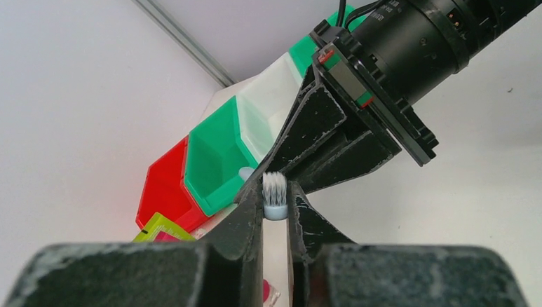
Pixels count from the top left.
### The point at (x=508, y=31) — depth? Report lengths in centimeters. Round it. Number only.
35

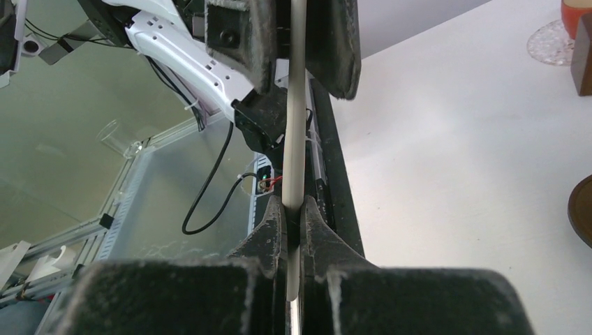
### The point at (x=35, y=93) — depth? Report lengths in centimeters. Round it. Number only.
70

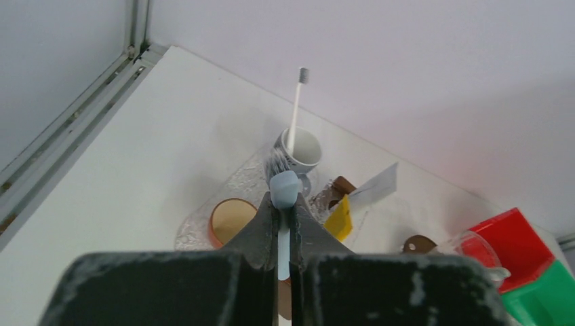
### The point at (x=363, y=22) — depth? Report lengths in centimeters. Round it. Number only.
47

